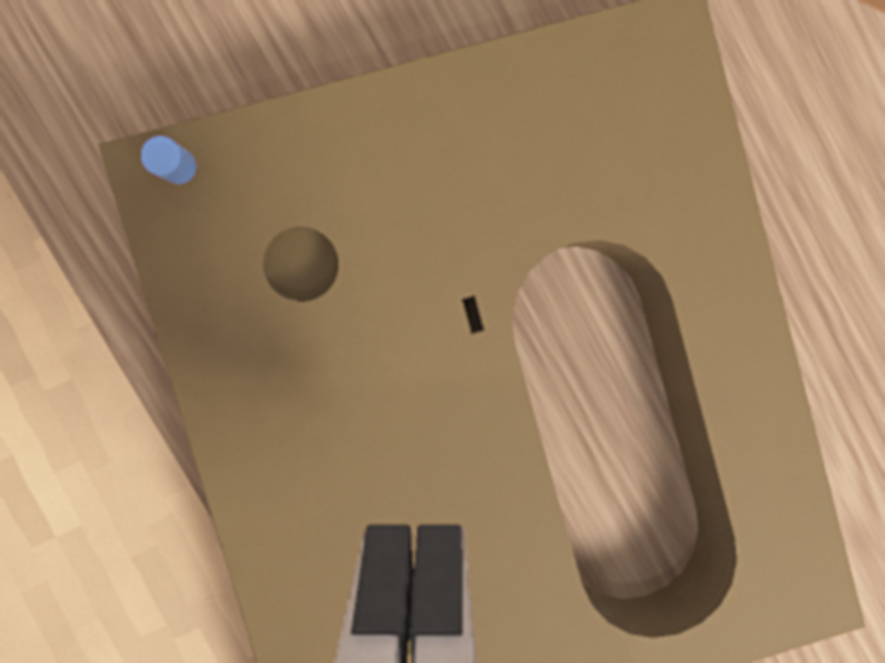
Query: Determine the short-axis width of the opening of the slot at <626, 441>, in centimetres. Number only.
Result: 4.8
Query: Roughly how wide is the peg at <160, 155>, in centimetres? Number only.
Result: 1.0
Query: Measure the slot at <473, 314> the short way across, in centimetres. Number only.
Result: 0.4
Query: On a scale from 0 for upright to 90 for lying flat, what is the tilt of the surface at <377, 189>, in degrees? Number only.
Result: 90
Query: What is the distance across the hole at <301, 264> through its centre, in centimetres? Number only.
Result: 2.1
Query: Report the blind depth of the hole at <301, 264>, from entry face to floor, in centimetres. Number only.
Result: 1.0
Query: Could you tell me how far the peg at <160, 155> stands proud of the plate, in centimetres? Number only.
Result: 1.5
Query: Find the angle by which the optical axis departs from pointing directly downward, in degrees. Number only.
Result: 4
